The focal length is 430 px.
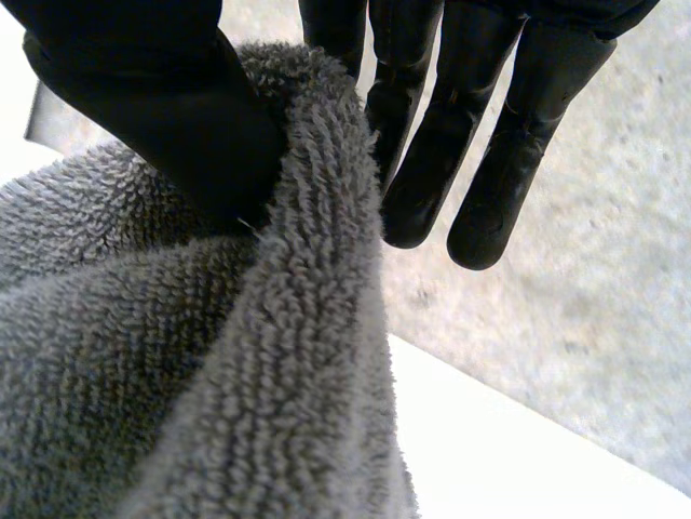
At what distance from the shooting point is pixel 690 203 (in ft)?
1.66

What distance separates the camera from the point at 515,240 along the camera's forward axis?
569 millimetres

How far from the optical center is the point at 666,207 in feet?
1.69

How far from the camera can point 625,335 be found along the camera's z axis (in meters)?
0.54

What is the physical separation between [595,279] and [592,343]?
3.35 inches

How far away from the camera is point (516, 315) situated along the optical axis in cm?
57.9

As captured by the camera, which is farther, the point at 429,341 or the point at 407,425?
the point at 429,341

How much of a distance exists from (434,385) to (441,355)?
0.09 m

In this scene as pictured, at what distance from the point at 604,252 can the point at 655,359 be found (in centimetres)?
15.1

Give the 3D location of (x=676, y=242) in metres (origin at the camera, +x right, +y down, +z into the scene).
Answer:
(0.409, -0.016, 0.515)

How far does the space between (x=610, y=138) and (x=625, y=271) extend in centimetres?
16.8

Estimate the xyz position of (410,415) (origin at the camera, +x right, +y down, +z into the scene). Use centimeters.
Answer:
(7.3, 16.8, 44.8)

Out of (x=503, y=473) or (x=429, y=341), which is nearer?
(x=503, y=473)

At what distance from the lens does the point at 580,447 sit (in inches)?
21.45

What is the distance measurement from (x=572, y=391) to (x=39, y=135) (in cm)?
99.0

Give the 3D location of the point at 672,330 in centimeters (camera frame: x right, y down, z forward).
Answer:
(41.3, 9.3, 52.7)

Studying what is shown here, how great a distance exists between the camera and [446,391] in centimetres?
53.1

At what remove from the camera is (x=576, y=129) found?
1.747ft

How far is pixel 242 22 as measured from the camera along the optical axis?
0.64 meters

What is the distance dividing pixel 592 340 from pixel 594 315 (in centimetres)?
3.4

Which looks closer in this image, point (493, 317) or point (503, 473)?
point (503, 473)
